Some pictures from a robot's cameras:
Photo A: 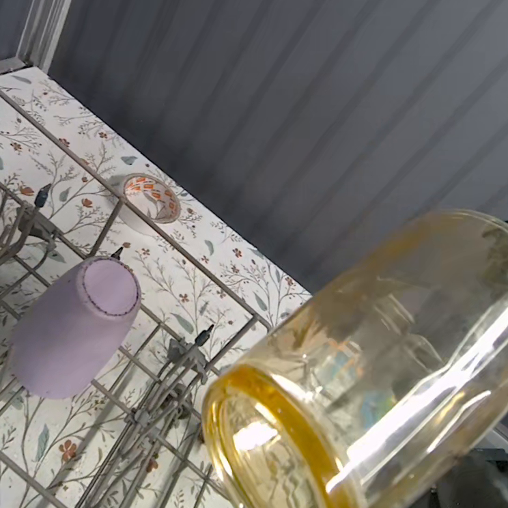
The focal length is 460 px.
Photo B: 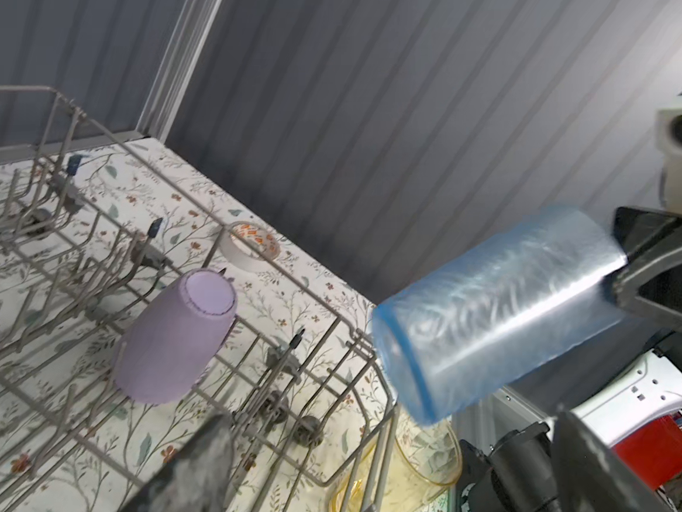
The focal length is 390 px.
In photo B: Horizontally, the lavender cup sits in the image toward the left.
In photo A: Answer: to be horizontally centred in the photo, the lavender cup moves right.
